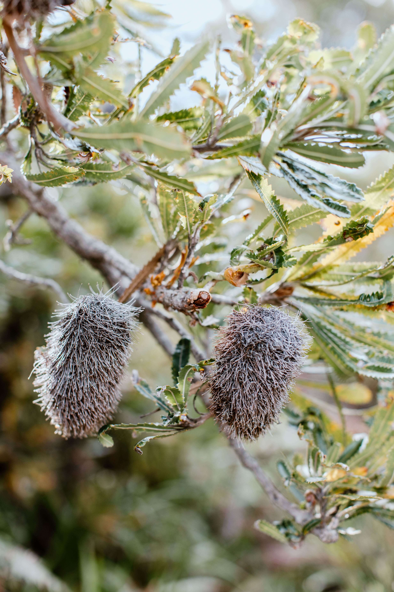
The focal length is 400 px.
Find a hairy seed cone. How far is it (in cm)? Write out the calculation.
Location: (84, 364)
Edges: (64, 436), (104, 294)
Size in pixels = √((104 − 64)² + (436 − 294)²) = 148 px
Physical size ≈ 10.3 cm
Depth = focal length × physical size / size in pixels = 400 × 10.3 / 148 = 27.8 cm
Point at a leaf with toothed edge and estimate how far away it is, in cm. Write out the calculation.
Location: (270, 200)
Edges: (248, 170), (288, 232)
Size in pixels = √((288 − 248)² + (232 − 170)²) = 74 px
Physical size ≈ 4.7 cm
Depth = focal length × physical size / size in pixels = 400 × 4.7 / 74 = 25.4 cm
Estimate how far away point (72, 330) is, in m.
0.27
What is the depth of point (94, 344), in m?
0.27
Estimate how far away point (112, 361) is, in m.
0.28
